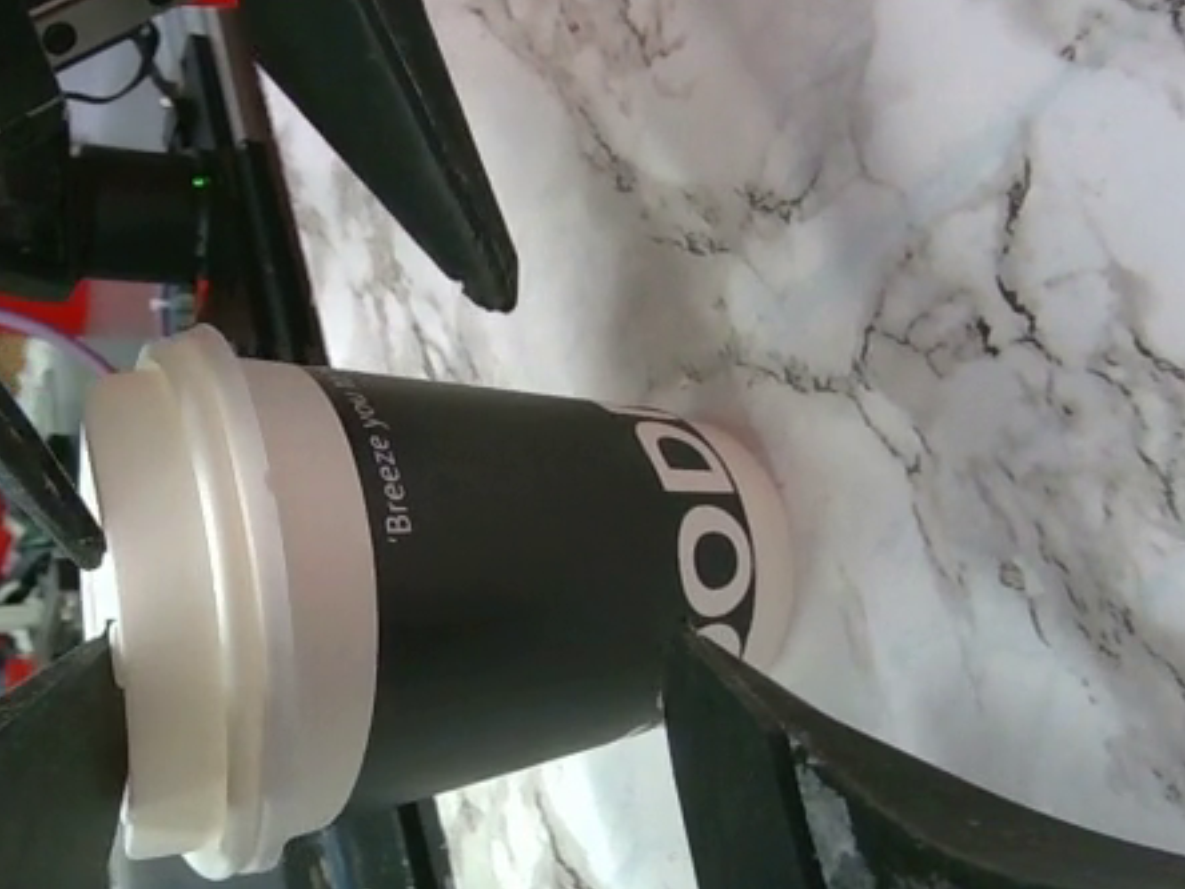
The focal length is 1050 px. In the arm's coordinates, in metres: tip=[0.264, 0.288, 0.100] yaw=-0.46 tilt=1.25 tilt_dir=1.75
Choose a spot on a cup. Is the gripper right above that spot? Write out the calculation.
Cup: at (374, 588)
Going straight down, the gripper lands at: (402, 659)
Error right in the picture ≈ 0.004 m
Error up in the picture ≈ 0.011 m
Picture right, in the arm's axes = (cos(yaw), sin(yaw)) = (cos(-0.46), sin(-0.46)) = (0.896, -0.444)
Picture up, in the arm's axes = (-sin(yaw), cos(yaw)) = (0.444, 0.896)
Move = error right × picture right + error up × picture up = 0.004 × (0.896, -0.444) + 0.011 × (0.444, 0.896) = (0.008, 0.008) m
New position = tip + move = (0.264, 0.288) + (0.008, 0.008) = (0.272, 0.296) m
Length of the move = √(0.008² + 0.008²) = 0.011 m
Lined up (within 0.02 m)? 0.011 < 0.02, so yes
